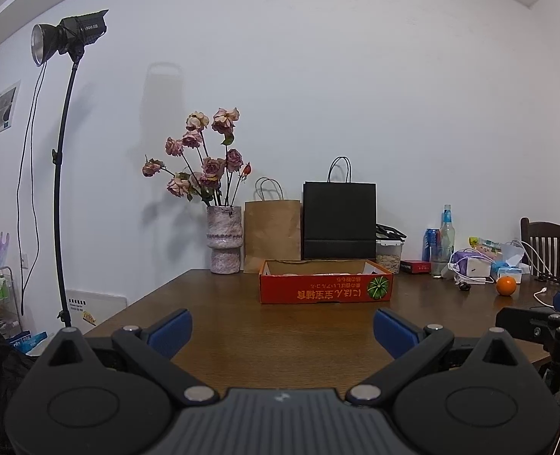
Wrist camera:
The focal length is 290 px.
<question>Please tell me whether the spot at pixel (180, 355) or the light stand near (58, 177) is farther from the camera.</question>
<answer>light stand near (58, 177)</answer>
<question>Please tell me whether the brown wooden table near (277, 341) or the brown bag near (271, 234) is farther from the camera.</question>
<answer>brown bag</answer>
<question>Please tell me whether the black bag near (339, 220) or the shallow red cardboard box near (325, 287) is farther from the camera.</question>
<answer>black bag</answer>
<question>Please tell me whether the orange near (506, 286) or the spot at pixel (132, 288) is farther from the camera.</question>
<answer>spot at pixel (132, 288)</answer>
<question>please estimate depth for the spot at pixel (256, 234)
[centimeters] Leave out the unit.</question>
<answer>103.8</answer>
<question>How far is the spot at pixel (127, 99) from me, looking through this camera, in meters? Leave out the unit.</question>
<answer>1.093</answer>
